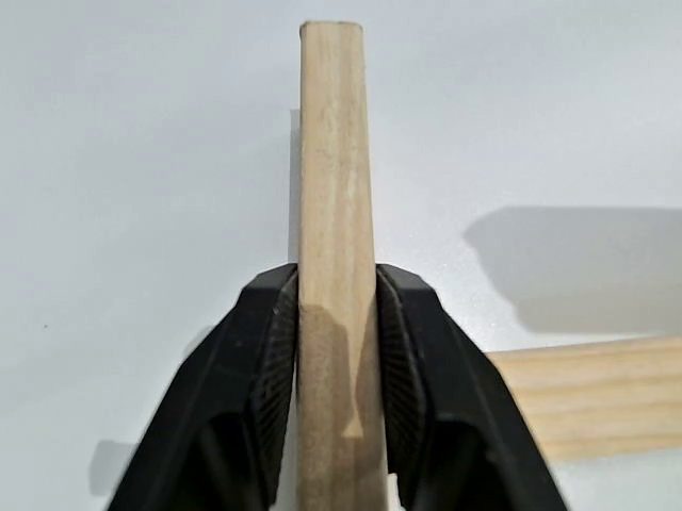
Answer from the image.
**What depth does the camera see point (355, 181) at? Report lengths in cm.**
9.5 cm

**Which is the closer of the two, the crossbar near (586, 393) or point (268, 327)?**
Point (268, 327)

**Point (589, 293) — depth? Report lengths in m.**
0.107 m

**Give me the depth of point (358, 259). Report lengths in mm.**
87 mm

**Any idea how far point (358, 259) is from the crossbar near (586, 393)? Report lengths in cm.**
7.2 cm

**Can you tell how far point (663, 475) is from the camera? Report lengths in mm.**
88 mm

